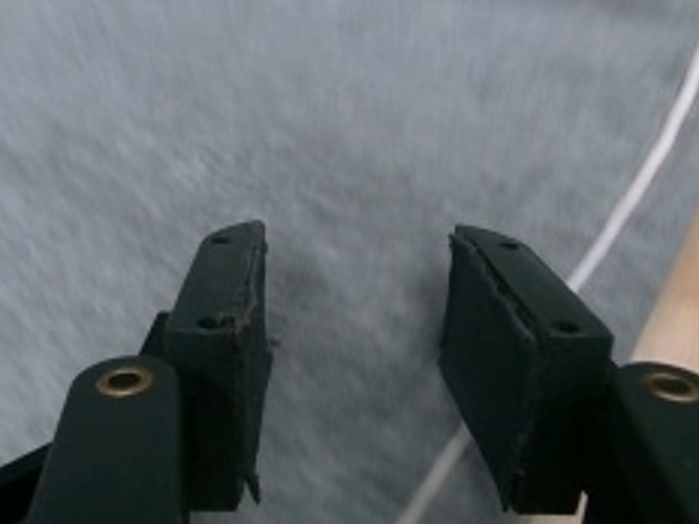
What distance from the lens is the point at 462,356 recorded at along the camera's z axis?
0.093 metres

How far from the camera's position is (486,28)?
5.67 inches

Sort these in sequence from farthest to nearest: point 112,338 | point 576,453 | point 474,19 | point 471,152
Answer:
point 474,19 > point 471,152 > point 112,338 > point 576,453

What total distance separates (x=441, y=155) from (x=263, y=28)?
0.055m

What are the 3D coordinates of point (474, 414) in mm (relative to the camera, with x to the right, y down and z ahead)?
(16, 20, 88)

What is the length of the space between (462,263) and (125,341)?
2.12 inches

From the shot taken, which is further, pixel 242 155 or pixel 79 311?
pixel 242 155

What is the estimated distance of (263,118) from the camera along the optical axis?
0.131 meters

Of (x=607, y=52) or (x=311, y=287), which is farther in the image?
(x=607, y=52)

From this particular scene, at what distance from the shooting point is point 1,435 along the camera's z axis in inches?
3.73

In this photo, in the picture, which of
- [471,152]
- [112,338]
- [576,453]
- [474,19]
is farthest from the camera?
[474,19]

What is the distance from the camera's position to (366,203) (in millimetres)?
117

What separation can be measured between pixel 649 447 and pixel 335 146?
80mm

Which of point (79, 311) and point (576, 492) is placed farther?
point (79, 311)

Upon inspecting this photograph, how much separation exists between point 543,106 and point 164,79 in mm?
78

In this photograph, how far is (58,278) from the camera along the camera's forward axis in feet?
0.355

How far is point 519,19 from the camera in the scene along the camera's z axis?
0.145m

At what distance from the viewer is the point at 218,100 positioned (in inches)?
5.29

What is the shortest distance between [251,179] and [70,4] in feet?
0.244

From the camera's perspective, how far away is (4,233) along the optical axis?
0.372 feet

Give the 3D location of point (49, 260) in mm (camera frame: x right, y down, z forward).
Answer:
(-52, 0, 110)

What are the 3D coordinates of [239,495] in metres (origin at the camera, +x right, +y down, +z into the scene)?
(-0.013, 0.028, 0.077)

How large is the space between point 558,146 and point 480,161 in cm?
1.4
